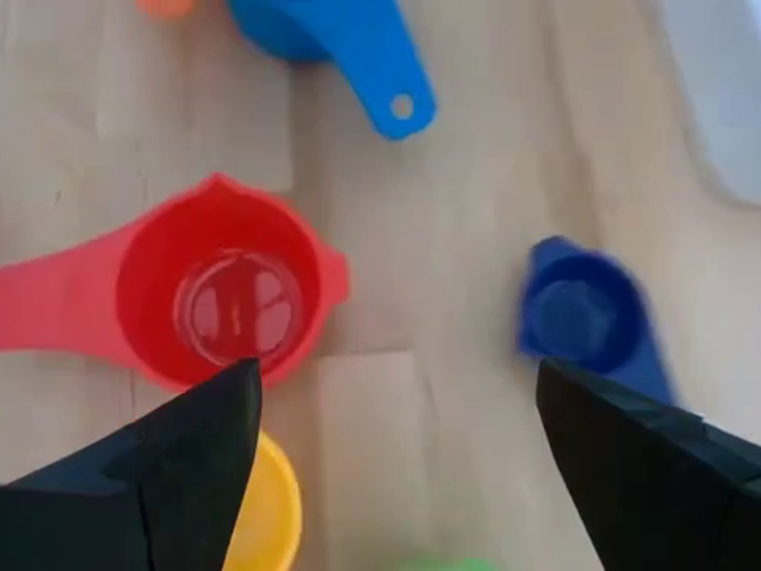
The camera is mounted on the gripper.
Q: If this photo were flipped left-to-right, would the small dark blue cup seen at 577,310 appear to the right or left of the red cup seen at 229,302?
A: left
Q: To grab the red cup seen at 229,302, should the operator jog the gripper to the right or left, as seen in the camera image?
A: left
